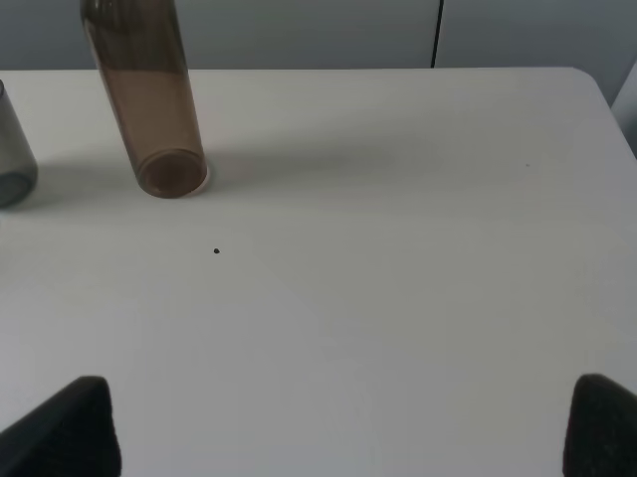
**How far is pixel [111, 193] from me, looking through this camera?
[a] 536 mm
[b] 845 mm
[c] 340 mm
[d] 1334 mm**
a

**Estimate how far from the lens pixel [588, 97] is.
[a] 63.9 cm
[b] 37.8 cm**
a

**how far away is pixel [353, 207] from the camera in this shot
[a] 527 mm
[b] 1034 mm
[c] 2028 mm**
a

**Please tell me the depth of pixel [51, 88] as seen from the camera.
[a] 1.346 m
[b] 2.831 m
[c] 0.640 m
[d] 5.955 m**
c

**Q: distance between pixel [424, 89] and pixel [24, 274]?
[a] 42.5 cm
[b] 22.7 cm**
a

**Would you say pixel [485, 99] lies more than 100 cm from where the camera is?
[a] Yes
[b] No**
b

